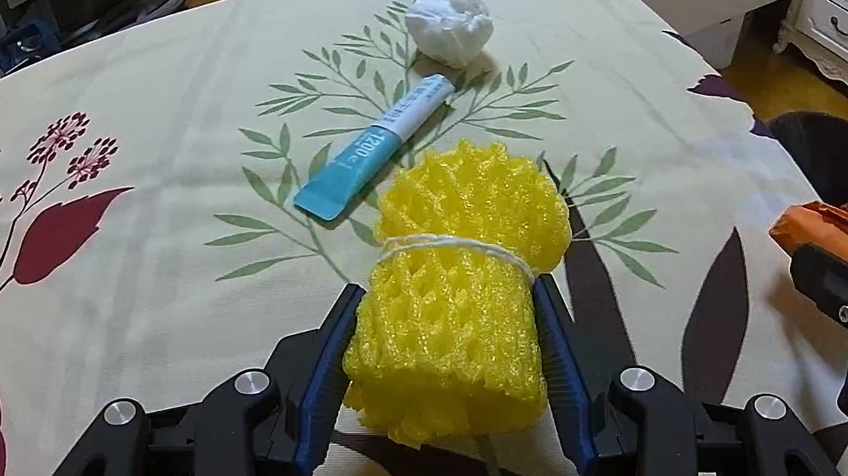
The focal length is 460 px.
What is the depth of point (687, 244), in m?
0.168
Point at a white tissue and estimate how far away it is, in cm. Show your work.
Position in the image: (451, 24)
Edges: (416, 44), (487, 9)
Span in the image = sqrt((487 - 416)^2 + (44 - 9)^2) = 79 px
Actual span ≈ 4.3 cm
Depth = focal length * actual span / span in the image = 460 * 4.3 / 79 = 25.0 cm
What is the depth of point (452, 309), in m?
0.091
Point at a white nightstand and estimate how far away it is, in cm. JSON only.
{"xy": [824, 20], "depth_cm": 125.4}
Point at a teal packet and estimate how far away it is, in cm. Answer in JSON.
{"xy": [334, 187], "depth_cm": 18.6}
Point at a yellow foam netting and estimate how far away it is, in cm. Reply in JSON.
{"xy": [442, 354], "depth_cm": 8.4}
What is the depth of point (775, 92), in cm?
131.9
